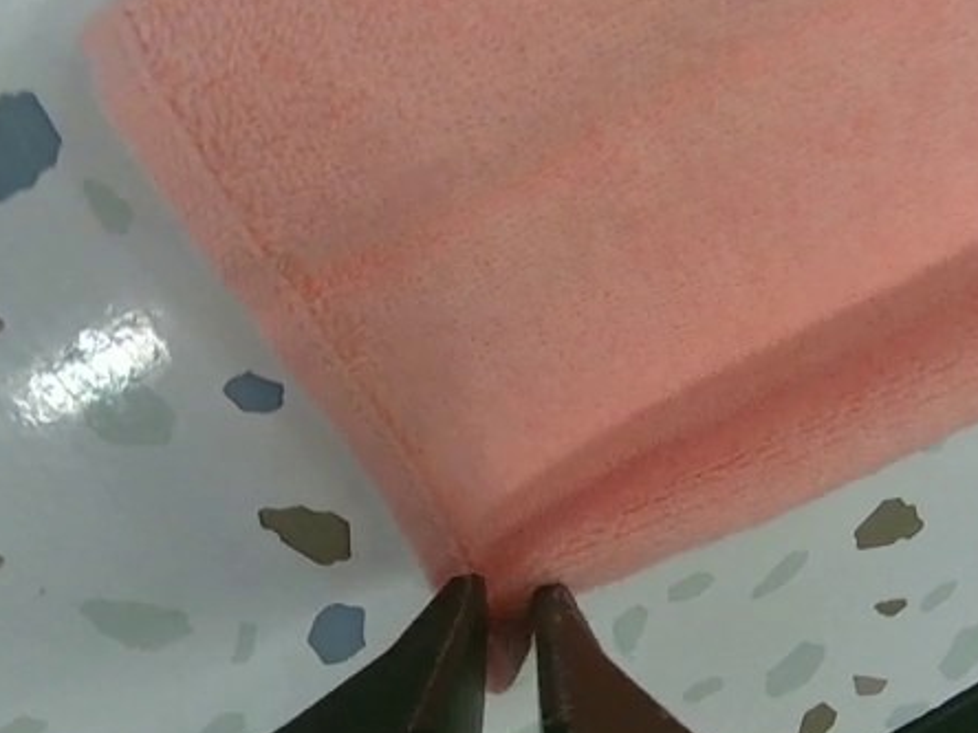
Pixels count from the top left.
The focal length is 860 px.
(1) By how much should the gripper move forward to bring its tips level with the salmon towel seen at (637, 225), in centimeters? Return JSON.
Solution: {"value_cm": 4.8}
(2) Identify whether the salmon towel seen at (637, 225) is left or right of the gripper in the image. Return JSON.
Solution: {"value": "right"}
